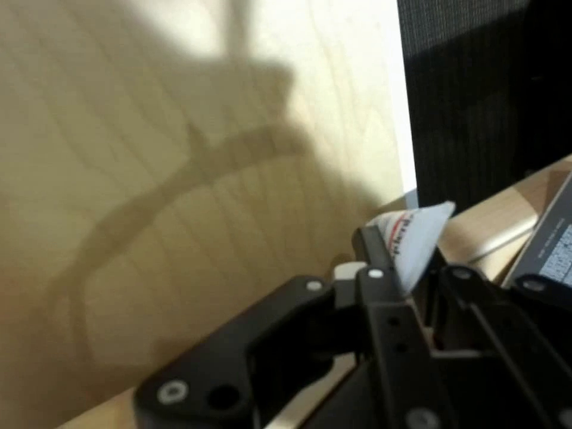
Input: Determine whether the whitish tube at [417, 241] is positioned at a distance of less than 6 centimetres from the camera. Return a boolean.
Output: false
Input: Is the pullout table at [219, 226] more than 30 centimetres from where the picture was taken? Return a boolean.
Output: false
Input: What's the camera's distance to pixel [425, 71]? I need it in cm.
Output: Estimated at 102.1 centimetres.
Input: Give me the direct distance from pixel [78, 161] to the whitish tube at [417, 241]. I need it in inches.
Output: Looks like 5.4 inches.
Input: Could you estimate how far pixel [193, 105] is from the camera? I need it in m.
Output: Estimated at 0.186 metres.
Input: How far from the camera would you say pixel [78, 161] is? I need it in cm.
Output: 18.2 centimetres from the camera.
